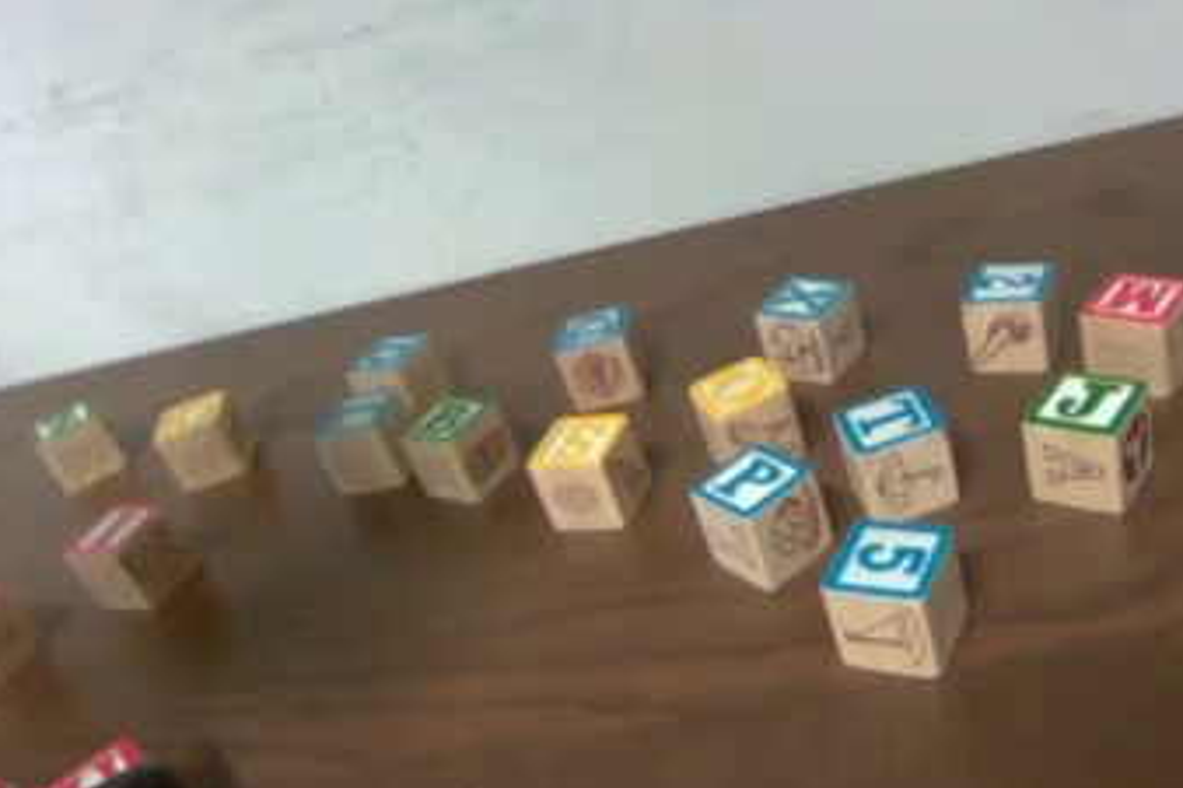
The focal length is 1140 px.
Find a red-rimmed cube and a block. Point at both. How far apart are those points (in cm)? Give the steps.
Red-rimmed cube: pixel (1139, 316), depth ≈ 37.6 cm
Block: pixel (890, 579), depth ≈ 30.3 cm
Gap across the image ≈ 12.1 cm
Depth gap = 37.6 - 30.3 = 7.3 cm
Distance = √(gap across the image² + depth gap²) = √(12.1² + 7.3²) = 14.1 cm
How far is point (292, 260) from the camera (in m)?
0.636
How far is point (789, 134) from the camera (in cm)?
59.0
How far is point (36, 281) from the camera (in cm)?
64.7
